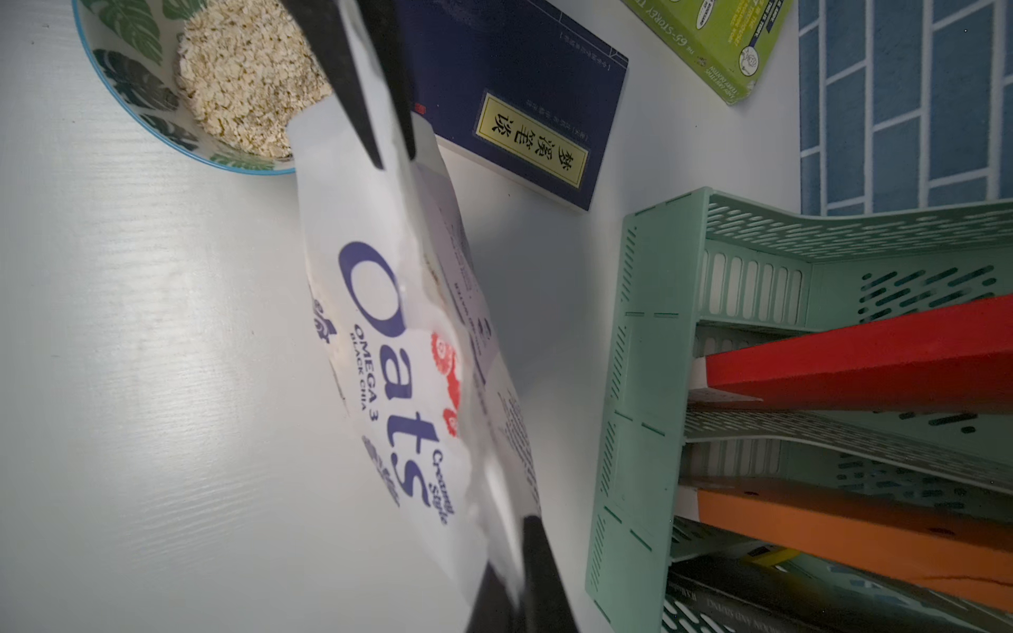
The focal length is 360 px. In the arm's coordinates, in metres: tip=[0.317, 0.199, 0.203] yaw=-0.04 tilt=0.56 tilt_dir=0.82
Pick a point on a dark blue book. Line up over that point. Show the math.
Dark blue book: pixel (521, 83)
Where the gripper would land: (419, 384)
Gap right in the image ≈ 0.079 m
Gap up in the image ≈ 0.224 m
Image right, in the arm's axes = (cos(yaw), sin(yaw)) = (cos(-0.04), sin(-0.04)) = (0.999, -0.040)
Image up, in the arm's axes = (-sin(yaw), cos(yaw)) = (0.040, 0.999)
Move = gap right × image right + gap up × image up = 0.079 × (0.999, -0.040) + 0.224 × (0.040, 0.999) = (0.088, 0.221) m
Goal = tip + move = (0.317, 0.199) + (0.088, 0.221) = (0.405, 0.420) m
Distance to move = √(0.088² + 0.221²) = 0.238 m
Already lined up (within 0.02 m)? 0.238 ≥ 0.02, so no
